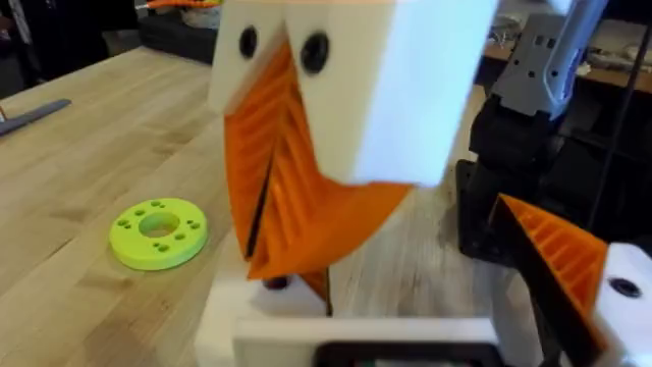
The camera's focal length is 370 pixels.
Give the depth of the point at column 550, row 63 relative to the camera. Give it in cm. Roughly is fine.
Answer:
Approx. 34cm
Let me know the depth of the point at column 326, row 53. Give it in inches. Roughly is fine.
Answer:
Approx. 4in
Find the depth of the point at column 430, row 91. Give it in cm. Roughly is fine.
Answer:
Approx. 9cm
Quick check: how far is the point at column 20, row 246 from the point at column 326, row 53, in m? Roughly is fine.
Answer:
Approx. 0.40m
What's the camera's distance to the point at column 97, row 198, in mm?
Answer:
Approx. 421mm
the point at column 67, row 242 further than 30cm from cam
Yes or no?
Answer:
Yes
